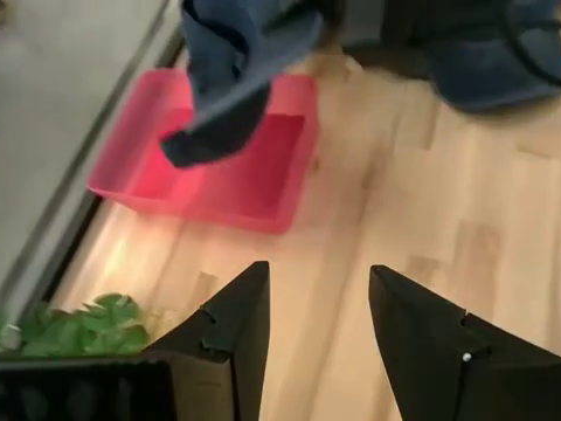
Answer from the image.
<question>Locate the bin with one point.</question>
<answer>column 146, row 176</answer>
